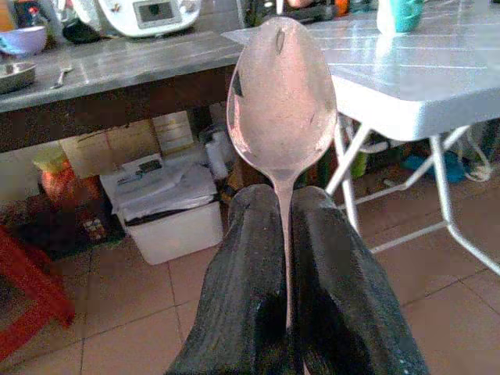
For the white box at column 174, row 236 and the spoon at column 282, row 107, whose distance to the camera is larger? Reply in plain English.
Comparing the spoon at column 282, row 107 and the white box at column 174, row 236, the more distant object is the white box.
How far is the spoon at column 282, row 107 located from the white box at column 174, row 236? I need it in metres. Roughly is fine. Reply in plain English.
The estimated distance from the white box at column 174, row 236 to the spoon at column 282, row 107 is 1.01 m.
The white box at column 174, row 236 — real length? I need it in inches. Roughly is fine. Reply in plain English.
Based on the photo, the length of the white box at column 174, row 236 is estimated at 11 in.
